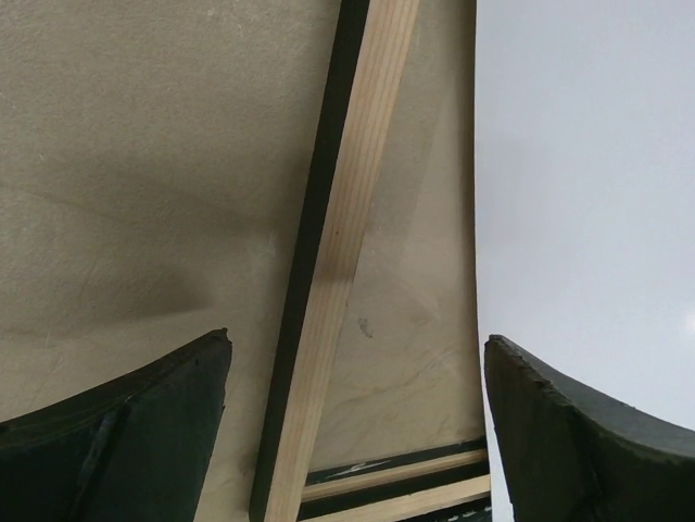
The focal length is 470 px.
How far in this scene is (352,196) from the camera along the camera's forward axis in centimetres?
15.2

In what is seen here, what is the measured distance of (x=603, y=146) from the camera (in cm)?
18.7

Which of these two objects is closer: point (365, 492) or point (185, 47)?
point (185, 47)

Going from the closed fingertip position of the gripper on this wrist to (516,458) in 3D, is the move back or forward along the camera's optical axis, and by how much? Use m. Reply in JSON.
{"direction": "back", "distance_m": 0.039}

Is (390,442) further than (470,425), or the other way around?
(470,425)

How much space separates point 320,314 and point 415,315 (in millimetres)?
56

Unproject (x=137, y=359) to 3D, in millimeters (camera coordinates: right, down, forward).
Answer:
(-71, 34, 164)

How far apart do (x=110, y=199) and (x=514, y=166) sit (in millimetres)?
141

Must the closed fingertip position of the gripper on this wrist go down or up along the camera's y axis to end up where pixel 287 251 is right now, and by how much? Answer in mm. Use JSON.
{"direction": "up", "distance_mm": 29}

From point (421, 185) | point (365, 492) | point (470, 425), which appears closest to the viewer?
point (421, 185)

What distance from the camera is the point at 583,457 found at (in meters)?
0.074

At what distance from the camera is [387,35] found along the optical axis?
13.6 cm

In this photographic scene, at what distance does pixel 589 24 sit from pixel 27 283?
20.4 centimetres

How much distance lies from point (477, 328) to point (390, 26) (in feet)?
0.467

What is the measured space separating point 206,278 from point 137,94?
6.0 cm

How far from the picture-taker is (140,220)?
144 millimetres

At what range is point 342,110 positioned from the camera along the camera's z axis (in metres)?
0.142

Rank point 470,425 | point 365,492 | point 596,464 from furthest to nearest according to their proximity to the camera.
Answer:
point 470,425 → point 365,492 → point 596,464

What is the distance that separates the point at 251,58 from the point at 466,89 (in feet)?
0.244

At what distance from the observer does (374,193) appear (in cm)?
16.7

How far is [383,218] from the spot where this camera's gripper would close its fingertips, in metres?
0.050

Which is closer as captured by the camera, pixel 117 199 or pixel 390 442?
pixel 117 199

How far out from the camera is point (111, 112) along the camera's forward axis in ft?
0.421

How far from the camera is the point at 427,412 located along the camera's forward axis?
237 millimetres

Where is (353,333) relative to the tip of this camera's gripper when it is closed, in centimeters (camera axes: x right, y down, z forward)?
(-0.1, 0.4, 4.6)

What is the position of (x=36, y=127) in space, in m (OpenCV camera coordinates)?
(-0.079, -0.034, 0.124)

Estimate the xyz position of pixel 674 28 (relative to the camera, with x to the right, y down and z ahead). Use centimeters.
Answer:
(13.0, -9.2, 17.5)
